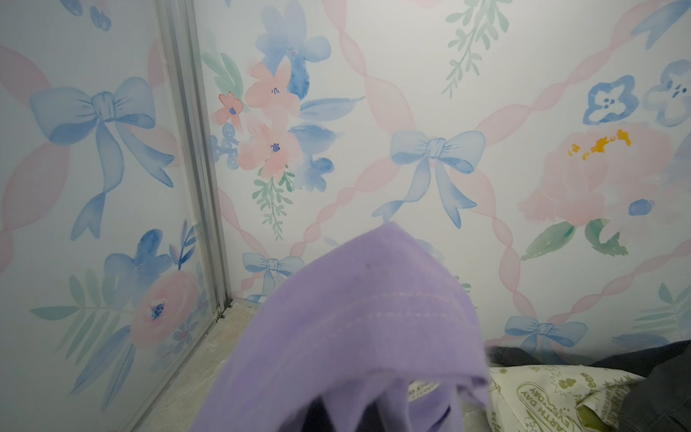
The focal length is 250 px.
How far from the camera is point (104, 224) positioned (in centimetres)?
31.4

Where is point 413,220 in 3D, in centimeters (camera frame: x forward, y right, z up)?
(45.1, 12.2, -0.8)

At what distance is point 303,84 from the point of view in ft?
1.279

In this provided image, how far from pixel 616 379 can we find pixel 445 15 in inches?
22.01

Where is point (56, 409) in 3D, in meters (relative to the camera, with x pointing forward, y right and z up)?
(0.286, -0.345, -0.215)

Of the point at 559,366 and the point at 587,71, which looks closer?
the point at 587,71

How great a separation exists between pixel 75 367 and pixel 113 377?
2.72 inches

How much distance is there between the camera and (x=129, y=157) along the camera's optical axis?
334 millimetres

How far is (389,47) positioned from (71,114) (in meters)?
0.385

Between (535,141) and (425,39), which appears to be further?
(535,141)

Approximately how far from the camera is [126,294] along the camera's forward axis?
1.178ft

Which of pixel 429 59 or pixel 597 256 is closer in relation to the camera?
pixel 429 59

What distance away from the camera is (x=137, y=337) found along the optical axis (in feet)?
1.270

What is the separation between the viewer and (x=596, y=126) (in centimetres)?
35.8

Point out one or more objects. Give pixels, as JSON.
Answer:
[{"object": "purple fabric", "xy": [358, 320]}]

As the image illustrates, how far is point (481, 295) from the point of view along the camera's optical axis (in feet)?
1.607

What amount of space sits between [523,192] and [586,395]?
30.6cm

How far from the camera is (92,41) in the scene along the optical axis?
27.4 cm
